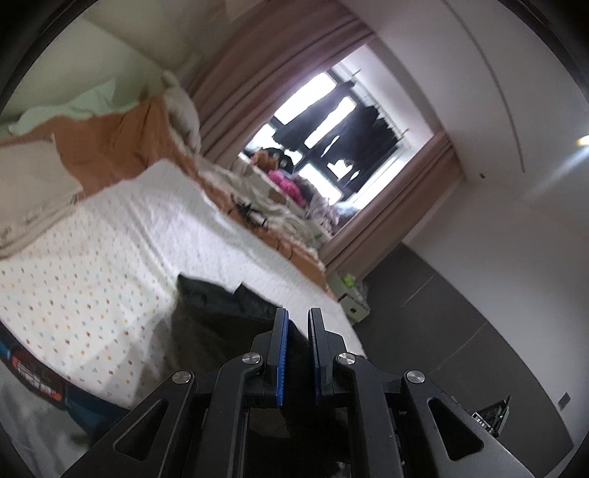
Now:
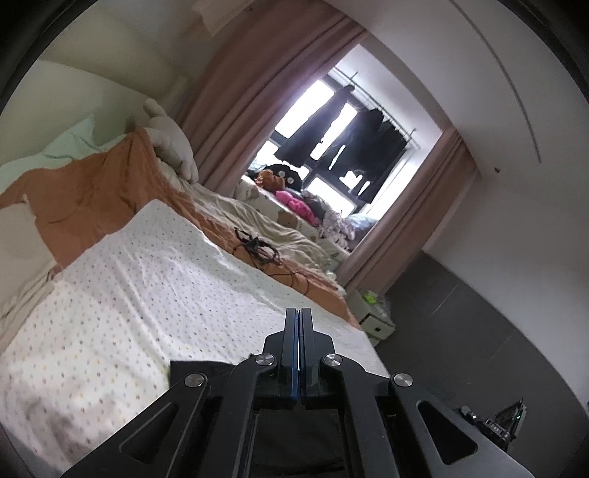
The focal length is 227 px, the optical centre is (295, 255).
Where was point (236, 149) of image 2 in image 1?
[237, 128]
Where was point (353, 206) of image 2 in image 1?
[341, 195]
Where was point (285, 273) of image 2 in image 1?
[272, 238]
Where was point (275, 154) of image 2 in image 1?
[272, 137]
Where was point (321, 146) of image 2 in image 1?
[315, 135]
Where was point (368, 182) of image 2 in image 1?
[357, 173]
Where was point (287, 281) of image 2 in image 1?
[273, 244]
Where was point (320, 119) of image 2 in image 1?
[318, 109]
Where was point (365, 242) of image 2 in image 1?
[347, 227]
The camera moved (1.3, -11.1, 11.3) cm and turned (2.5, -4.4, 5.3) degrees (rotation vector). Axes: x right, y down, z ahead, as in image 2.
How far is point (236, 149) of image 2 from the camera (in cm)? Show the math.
Match in image 1: (237, 128)
Lens distortion: too large to triangulate
Depth ≈ 143.2 cm
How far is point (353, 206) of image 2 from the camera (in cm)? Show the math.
Match in image 1: (341, 195)
Lens distortion: small
Without the rotation = (341, 195) rotated by (-2.5, 4.4, -5.3) degrees = (353, 200)
Parallax in y = 200 − 206 = -6 px, too small to triangulate
Depth ≈ 281.2 cm
